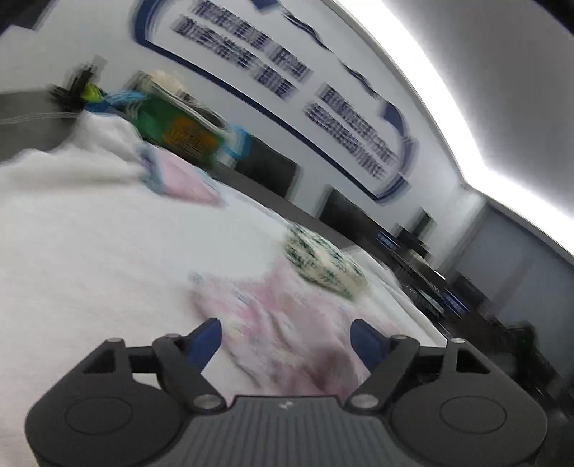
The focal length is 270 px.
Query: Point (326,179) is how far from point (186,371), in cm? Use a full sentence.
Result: Taking depth into account, point (186,371) and point (326,179) are 314.2cm apart.
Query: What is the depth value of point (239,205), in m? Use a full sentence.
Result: Along the camera's viewing axis, point (239,205) is 0.543m out.
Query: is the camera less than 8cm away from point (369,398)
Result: yes
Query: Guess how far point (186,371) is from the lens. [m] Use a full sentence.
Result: From the lens, point (186,371) is about 0.072m away.
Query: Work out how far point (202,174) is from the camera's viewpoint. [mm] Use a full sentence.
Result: Point (202,174) has a depth from the camera of 461mm.
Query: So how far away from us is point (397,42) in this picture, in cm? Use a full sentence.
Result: Measured from the camera, point (397,42) is 205.9cm away.
